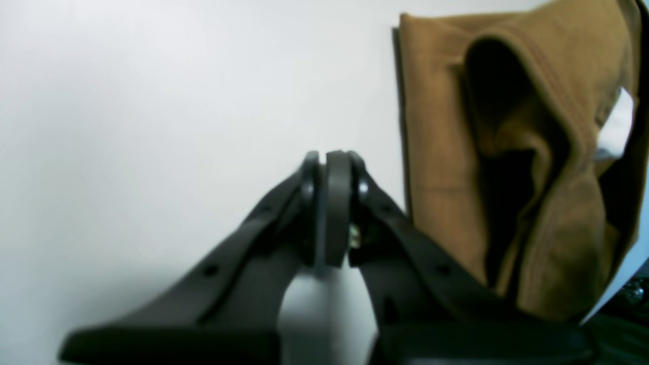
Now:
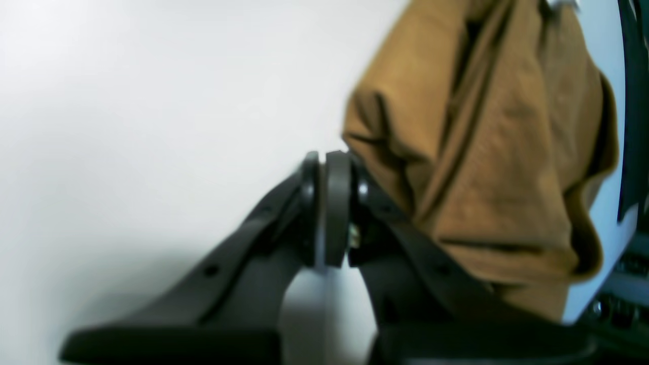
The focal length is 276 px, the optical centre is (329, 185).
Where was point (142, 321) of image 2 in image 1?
on the gripper
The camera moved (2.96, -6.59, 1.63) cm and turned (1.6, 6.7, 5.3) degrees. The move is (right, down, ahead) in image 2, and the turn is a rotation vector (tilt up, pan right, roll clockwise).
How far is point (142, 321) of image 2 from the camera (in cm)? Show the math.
Same point in image 1: it moves with the camera, so can't triangulate
Estimated depth ≈ 4.8 cm
